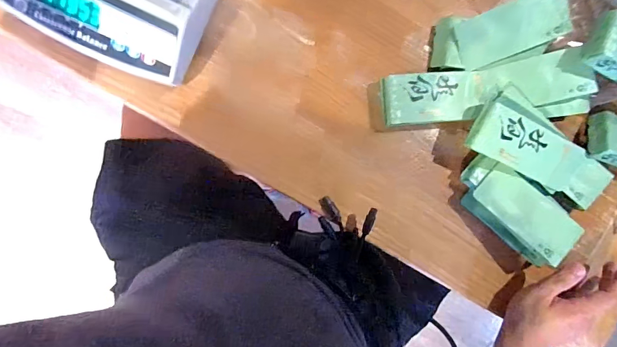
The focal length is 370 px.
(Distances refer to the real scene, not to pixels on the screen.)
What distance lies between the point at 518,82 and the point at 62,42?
0.508 meters

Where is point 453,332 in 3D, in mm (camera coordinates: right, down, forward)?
(477, 521, 1169)

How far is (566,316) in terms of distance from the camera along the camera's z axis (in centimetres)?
40.8

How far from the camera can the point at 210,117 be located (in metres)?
0.457

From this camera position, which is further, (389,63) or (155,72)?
(389,63)

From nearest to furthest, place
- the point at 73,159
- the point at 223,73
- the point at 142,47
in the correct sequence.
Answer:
the point at 142,47, the point at 223,73, the point at 73,159

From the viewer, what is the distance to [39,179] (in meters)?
1.210

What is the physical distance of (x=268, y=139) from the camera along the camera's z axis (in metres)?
0.460

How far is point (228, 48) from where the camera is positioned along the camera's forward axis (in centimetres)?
44.7

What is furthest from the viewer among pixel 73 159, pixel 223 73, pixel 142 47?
pixel 73 159

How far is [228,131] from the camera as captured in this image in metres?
0.461

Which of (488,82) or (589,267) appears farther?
(589,267)

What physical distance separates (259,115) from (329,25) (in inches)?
5.40

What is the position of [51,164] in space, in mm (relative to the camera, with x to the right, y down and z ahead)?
(-779, -26, 1207)

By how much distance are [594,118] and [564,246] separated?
174 mm

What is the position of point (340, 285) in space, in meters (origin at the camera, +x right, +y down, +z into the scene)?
(0.042, 0.143, 0.470)

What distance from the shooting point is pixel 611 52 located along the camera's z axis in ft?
1.233

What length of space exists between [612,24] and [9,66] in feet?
4.490

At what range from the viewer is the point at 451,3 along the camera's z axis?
452mm

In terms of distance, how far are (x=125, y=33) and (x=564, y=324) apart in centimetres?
58.3

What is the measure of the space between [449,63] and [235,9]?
0.255 meters

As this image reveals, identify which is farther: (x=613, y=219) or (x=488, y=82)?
(x=613, y=219)

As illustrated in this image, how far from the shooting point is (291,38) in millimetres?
447
